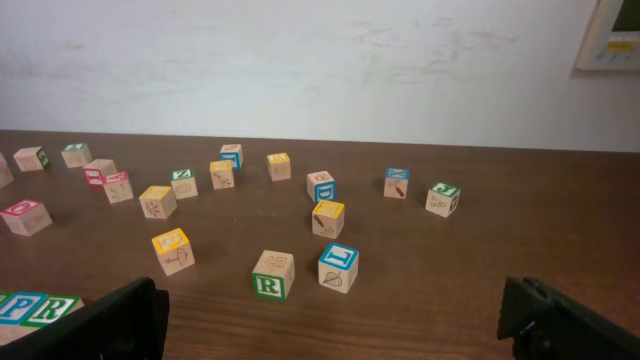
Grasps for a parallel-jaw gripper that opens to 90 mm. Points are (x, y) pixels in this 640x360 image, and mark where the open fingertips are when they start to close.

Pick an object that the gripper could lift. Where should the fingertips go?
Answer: [[307, 220], [350, 228]]

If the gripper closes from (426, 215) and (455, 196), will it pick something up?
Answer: Yes

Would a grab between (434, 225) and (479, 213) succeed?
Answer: No

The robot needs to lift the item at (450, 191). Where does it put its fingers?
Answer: [[424, 214], [470, 205]]

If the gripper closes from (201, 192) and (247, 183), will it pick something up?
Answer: No

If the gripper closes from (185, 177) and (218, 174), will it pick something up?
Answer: No

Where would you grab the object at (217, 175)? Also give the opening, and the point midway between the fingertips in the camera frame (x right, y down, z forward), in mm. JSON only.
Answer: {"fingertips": [[206, 180], [240, 176]], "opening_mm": 52, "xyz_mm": [-145, 0, 502]}

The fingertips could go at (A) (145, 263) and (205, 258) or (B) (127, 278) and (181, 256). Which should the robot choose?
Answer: A

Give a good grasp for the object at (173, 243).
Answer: [[149, 270], [199, 248]]

